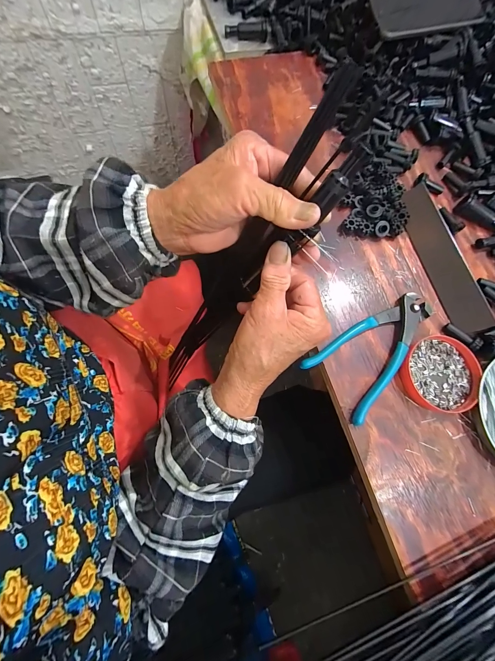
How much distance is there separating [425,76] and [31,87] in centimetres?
72.8

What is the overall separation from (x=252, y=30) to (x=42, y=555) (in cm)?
67.7

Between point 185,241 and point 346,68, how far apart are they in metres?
0.418

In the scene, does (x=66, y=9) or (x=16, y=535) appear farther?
(x=66, y=9)

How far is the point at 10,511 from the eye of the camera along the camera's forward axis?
0.156 m

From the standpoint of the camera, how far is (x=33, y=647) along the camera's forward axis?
0.150 meters

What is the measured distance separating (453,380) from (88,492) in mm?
361

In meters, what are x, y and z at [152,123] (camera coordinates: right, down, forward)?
(-0.243, -0.526, 0.715)

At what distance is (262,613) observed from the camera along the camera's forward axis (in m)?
0.863

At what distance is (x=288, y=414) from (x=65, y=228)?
14.92 inches

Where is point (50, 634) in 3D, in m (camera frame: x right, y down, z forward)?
(-0.110, 0.170, 0.157)

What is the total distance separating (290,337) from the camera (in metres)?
0.220

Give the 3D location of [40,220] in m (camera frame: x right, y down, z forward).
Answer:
(-0.162, -0.086, 0.220)

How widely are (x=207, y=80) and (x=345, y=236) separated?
1.284 feet

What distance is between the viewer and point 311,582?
35.02 inches

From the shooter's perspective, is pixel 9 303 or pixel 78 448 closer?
pixel 9 303

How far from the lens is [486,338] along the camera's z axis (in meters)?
0.308

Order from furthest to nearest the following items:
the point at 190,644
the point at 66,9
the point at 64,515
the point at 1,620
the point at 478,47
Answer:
the point at 190,644 → the point at 66,9 → the point at 478,47 → the point at 64,515 → the point at 1,620

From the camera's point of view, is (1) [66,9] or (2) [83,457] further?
(1) [66,9]

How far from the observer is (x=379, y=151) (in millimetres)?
376

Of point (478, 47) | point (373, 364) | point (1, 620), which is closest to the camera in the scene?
point (1, 620)

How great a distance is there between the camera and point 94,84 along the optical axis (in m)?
0.599

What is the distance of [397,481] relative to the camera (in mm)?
277
